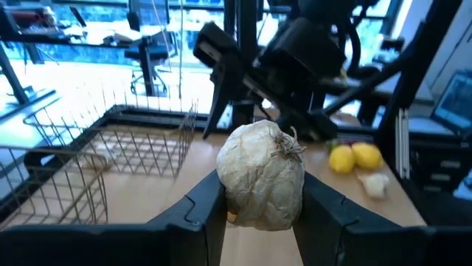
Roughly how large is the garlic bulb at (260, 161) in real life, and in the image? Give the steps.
Physical span ≈ 4.1 cm
Edges: (260, 120), (260, 229)
Apparent span = 229 − 120 = 109 px
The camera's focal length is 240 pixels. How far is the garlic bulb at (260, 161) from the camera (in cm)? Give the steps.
Depth = focal length × physical span / apparent span = 240 × 4.1 / 109 = 9.0 cm
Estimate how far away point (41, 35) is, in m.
1.70
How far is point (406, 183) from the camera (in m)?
0.49
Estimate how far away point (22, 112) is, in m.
2.18
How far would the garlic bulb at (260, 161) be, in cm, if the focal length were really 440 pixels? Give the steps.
Depth = focal length × physical span / apparent span = 440 × 4.1 / 109 = 16.6 cm
